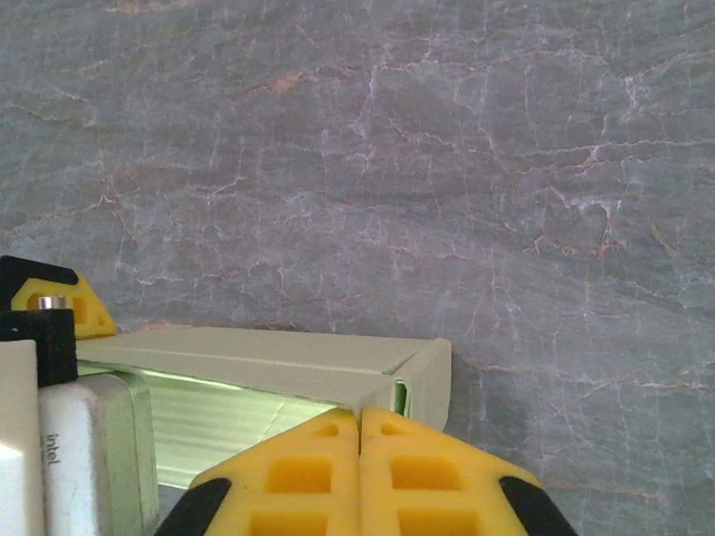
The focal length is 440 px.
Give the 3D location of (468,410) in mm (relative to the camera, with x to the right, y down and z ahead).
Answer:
(53, 73, 218)

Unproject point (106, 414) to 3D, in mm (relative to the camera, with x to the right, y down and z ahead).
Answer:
(-53, 31, 90)

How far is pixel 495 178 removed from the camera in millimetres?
242

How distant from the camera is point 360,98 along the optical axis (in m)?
0.275

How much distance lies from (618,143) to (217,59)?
267mm

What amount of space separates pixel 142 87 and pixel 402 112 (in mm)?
201

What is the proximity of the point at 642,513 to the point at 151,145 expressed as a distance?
1.166ft

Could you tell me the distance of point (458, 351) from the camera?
0.226 m

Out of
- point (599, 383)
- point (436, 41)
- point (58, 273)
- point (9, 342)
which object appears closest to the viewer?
point (9, 342)

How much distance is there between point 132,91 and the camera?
0.325 metres

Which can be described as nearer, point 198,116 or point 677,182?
point 677,182

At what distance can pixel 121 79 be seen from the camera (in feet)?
1.083

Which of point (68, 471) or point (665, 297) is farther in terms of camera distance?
point (665, 297)

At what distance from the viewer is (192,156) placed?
0.297 m

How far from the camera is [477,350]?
0.224m

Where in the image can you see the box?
(257, 360)

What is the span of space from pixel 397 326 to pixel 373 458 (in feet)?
0.551

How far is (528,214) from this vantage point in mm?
233
